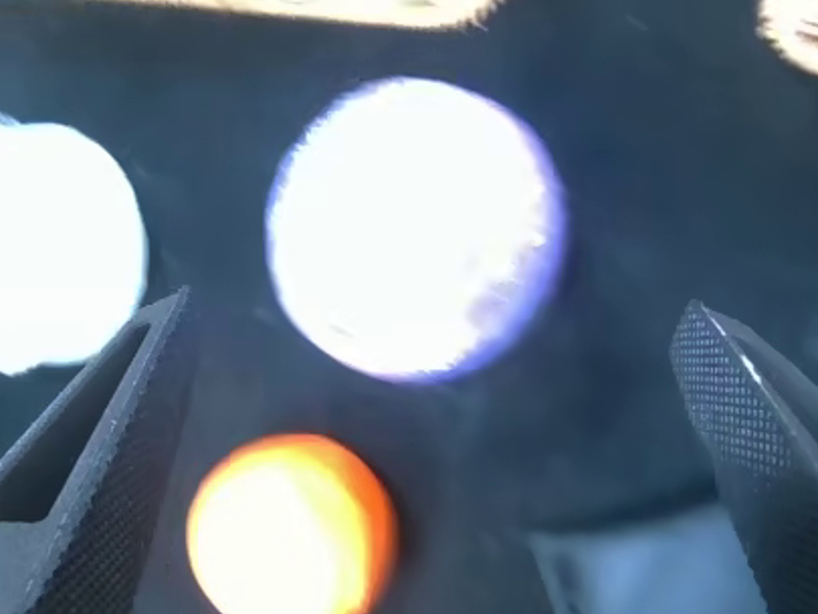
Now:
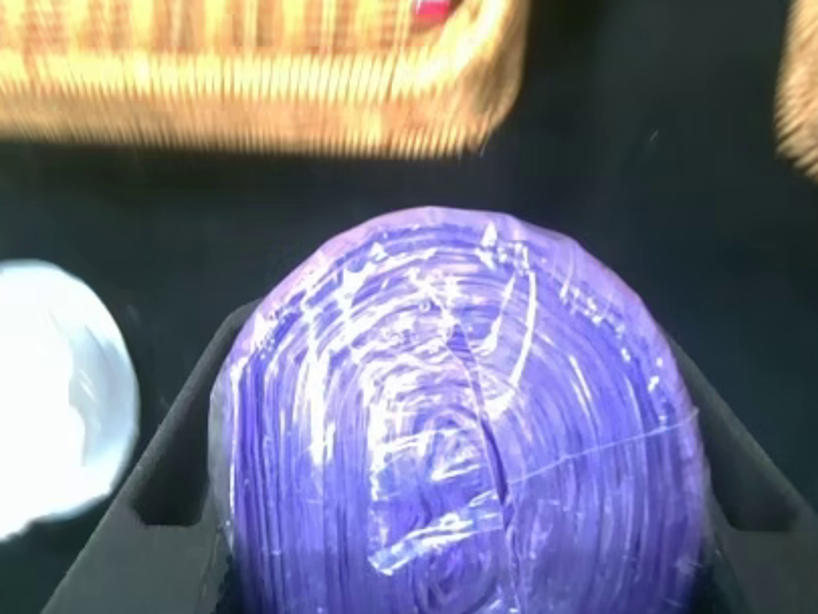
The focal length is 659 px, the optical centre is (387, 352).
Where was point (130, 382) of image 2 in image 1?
[140, 239]
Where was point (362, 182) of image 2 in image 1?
[367, 51]
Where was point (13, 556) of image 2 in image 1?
[27, 385]
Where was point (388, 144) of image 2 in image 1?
[393, 16]
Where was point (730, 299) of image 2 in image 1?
[703, 181]
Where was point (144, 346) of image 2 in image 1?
[153, 204]
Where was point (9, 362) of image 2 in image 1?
[30, 206]
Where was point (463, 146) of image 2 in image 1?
[466, 21]
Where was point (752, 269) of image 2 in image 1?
[728, 153]
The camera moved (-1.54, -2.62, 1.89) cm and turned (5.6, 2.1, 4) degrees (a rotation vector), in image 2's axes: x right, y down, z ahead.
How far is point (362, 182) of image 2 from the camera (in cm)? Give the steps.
Same point in image 1: (367, 51)
Lens distortion: small
Without the rotation = (367, 51) rotated by (-5.6, -2.1, -4) degrees = (326, 128)
Shift in y = 128 - 182 = -54 px
Pixels from centre = 128 - 352 = -224 px
Depth = (focal length × move down - pixels from centre × move ahead) / shift = (659 × (-2.62) - (-224) × 1.89) / (-54) = (-1726.58 - (-423.36)) / (-54) = -1303.22 / (-54) = 24.1 cm
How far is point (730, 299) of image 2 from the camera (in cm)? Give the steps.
Same point in image 1: (703, 181)
Lens distortion: small
Without the rotation = (703, 181) rotated by (-5.6, -2.1, -4) degrees = (657, 231)
Shift in x = 657 - 730 = -73 px
Pixels from centre = 657 - 387 = 270 px
Depth = (focal length × move right - pixels from centre × move ahead) / shift = (659 × (-1.54) - 270 × 1.89) / (-73) = (-1014.86 - 510.3) / (-73) = -1525.16 / (-73) = 20.9 cm
